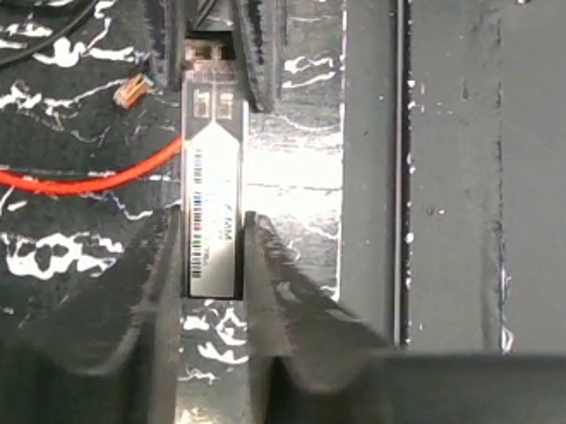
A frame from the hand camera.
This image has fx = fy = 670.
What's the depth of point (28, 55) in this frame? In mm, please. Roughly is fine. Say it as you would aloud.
three hundred ninety-six millimetres
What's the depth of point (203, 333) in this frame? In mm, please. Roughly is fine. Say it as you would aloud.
four hundred eleven millimetres
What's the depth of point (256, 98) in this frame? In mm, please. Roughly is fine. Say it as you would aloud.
one hundred thirty-five millimetres
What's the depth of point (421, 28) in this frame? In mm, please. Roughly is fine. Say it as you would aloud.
four hundred forty-one millimetres
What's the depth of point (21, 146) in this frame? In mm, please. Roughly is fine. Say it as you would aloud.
three hundred ninety-six millimetres
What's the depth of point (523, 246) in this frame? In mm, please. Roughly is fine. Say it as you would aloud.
four hundred forty-five millimetres
